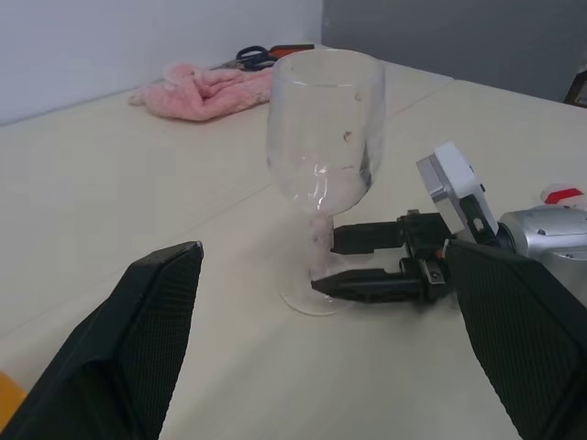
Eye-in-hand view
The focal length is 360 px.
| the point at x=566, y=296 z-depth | 2.6 inches |
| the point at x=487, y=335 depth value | 3.2 inches |
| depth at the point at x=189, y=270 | 3.6 inches |
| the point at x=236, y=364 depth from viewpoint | 9.5 inches |
